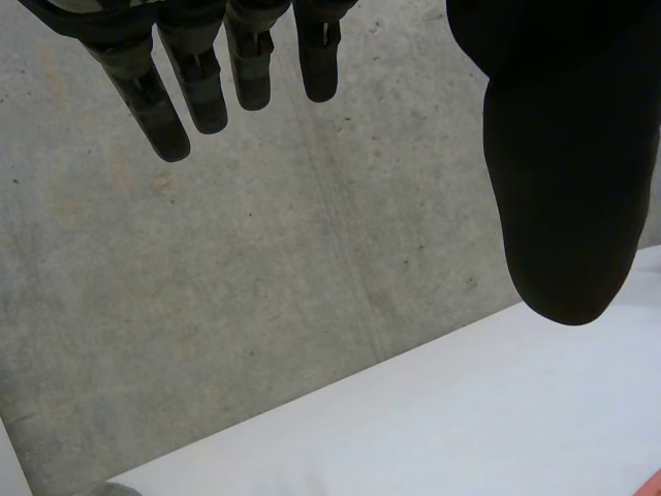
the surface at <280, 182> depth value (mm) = 682
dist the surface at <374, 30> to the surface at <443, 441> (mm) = 668
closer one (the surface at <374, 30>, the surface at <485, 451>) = surface at <485, 451>
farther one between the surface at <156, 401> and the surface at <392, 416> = surface at <156, 401>
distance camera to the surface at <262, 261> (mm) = 675
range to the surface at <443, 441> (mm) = 426
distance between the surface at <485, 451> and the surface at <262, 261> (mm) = 426
